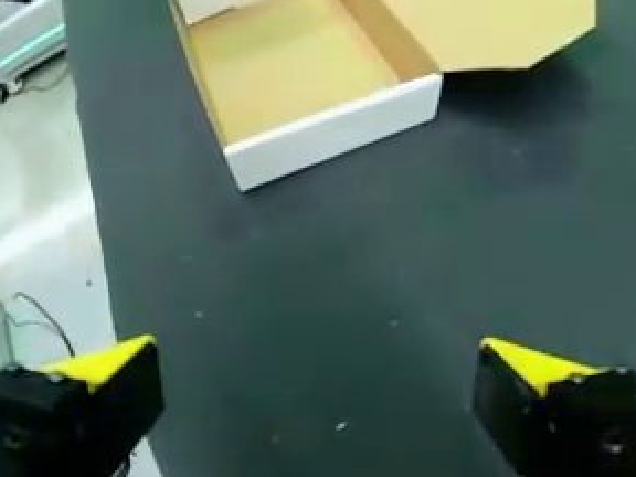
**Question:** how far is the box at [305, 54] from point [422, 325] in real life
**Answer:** 0.226 meters

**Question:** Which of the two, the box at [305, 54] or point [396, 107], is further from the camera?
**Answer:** the box at [305, 54]

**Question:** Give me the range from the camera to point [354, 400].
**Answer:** 0.235 meters

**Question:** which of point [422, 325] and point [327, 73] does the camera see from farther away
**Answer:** point [327, 73]

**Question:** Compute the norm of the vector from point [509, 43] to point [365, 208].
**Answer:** 0.139 meters

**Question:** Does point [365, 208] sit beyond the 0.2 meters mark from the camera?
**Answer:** yes

